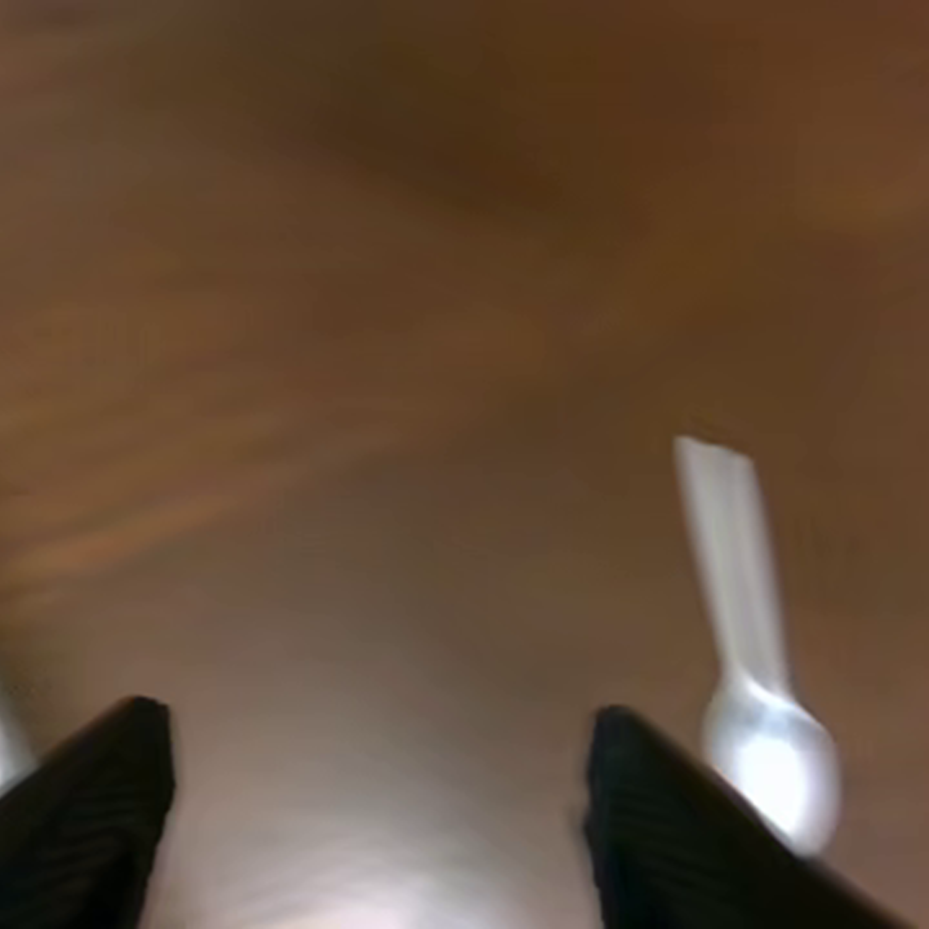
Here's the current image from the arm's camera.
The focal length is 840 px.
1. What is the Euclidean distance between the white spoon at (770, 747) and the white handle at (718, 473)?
About 4.6 in
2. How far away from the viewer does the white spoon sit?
About 13.9 in
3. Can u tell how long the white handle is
About 4.1 in
